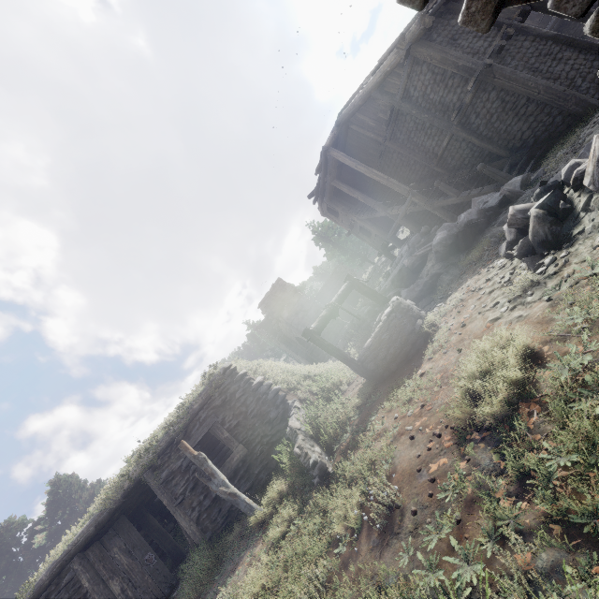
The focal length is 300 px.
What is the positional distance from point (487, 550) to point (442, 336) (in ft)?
12.1

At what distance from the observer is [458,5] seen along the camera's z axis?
40.2 feet

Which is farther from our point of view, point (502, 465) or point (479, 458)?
point (479, 458)

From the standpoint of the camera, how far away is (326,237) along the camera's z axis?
3997 cm

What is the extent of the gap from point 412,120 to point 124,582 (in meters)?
20.1

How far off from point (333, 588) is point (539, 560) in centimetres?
204

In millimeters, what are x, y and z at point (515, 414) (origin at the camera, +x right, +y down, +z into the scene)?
(1933, 1027, 2684)

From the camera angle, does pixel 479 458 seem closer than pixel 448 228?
Yes

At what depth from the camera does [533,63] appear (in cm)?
1109

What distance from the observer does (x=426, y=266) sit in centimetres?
913

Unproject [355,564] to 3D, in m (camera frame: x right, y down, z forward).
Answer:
(0.55, 2.63, 2.97)

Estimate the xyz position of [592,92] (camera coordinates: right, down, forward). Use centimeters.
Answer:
(1021, -721, 1042)

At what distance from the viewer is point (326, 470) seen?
15.3ft

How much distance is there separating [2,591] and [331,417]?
46.4 meters

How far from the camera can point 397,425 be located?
4160 millimetres

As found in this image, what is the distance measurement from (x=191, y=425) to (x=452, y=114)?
52.2 ft

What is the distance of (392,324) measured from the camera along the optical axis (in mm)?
5938

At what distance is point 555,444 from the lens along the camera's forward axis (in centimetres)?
222

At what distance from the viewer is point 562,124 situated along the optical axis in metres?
11.2

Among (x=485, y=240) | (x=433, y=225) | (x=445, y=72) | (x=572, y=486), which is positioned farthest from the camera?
(x=433, y=225)

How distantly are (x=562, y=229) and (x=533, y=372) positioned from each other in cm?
304

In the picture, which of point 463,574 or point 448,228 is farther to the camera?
point 448,228

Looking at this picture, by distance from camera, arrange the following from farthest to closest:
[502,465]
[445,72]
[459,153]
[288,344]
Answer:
[288,344]
[459,153]
[445,72]
[502,465]
